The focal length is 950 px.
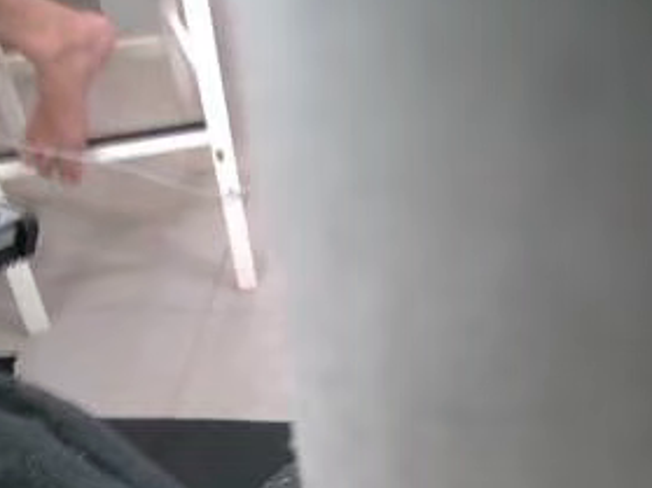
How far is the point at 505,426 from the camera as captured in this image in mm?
49

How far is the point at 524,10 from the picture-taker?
41mm

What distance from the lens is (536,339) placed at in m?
0.046

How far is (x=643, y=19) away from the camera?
40 millimetres

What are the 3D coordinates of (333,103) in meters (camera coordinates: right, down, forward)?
(0.001, -0.007, 0.046)

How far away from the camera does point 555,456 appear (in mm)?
49

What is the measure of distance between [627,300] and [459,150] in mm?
11

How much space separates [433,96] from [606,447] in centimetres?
2.0

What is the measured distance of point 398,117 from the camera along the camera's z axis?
0.147ft

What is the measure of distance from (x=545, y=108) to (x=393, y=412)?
0.75 inches

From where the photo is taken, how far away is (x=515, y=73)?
4.2cm

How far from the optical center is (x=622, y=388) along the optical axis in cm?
4.6

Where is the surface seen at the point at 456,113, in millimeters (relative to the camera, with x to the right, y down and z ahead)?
(6, -6, 43)

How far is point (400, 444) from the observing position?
5.2 centimetres

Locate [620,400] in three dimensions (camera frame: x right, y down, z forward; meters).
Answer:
(0.015, 0.008, 0.046)
